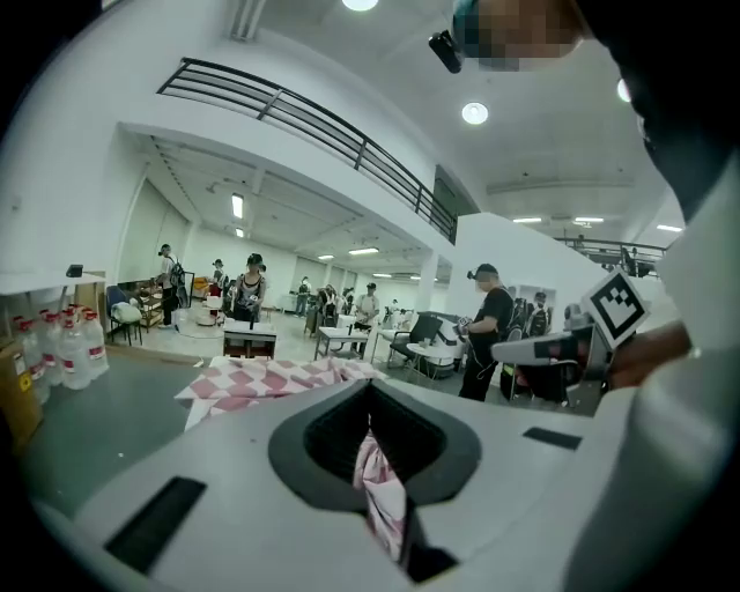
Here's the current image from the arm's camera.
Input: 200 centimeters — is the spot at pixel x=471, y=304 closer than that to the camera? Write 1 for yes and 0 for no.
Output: 0
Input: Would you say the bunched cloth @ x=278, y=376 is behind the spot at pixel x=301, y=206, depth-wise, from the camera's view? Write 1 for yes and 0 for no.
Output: 0
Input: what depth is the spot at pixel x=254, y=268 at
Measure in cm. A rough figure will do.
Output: 195 centimeters
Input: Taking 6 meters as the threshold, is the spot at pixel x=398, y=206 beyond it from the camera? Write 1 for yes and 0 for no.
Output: 0
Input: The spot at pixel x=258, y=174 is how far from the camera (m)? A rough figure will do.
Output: 1.95 meters
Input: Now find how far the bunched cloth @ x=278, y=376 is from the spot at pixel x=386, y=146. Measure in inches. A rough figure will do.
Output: 152 inches
